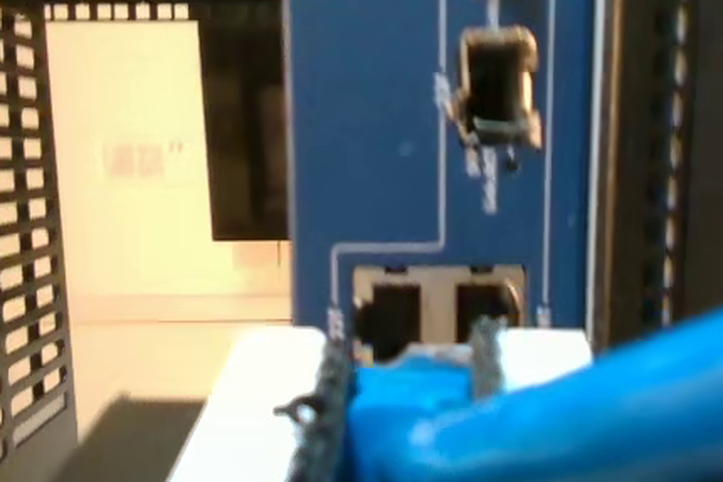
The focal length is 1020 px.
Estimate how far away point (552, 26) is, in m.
0.144
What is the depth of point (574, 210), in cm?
15.0
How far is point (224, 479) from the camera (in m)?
0.080
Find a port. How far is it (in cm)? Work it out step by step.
Location: (491, 108)
Opposite edges: (493, 29), (496, 145)
Size in pixels = √((496 - 493)² + (145 - 29)²) = 116 px
Actual size ≈ 1.6 cm
Distance from the camera = focal length · actual size / size in pixels = 1020 · 1.6 / 116 = 14.1 cm
